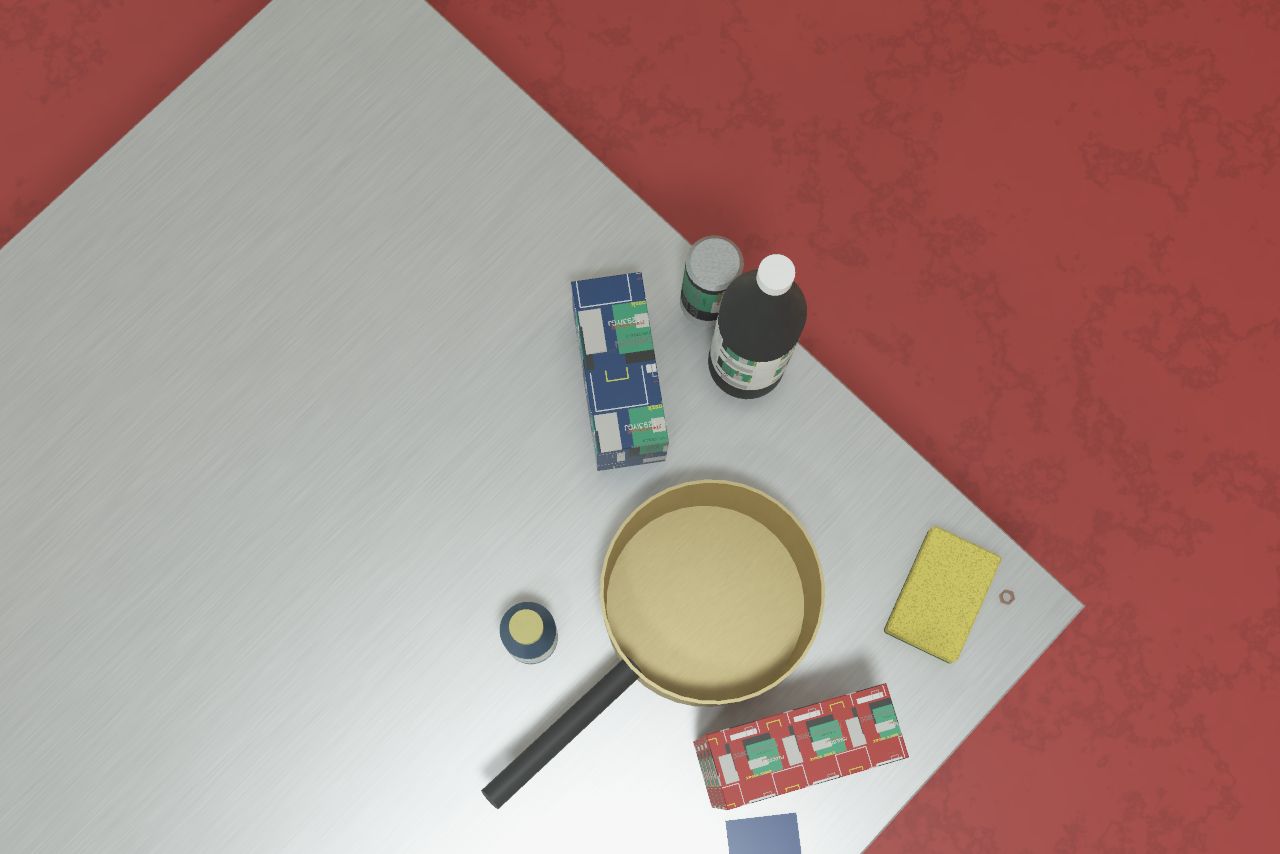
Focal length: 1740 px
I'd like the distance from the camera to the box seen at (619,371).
It's about 1.60 m away.
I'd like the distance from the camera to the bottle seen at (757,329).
It's about 1.49 m away.
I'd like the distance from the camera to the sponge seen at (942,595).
It's about 1.63 m away.
